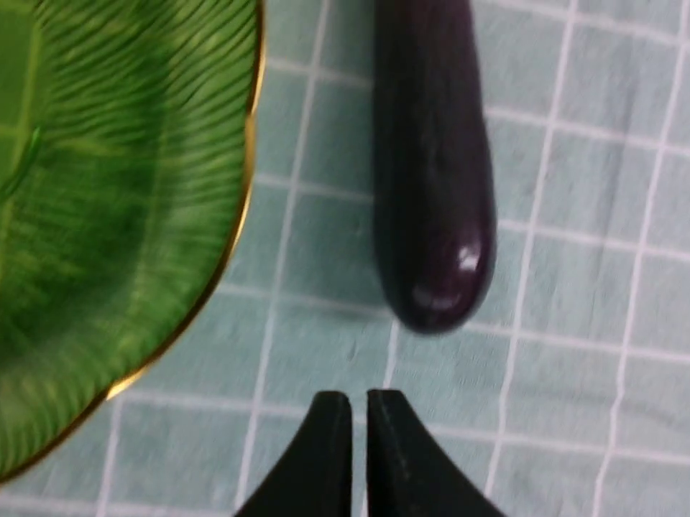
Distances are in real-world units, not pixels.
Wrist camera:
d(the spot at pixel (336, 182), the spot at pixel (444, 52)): 0.061 metres
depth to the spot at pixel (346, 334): 0.249 metres
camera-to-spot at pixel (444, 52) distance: 0.220 metres
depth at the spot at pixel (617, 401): 0.270 metres
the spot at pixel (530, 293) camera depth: 0.262 metres
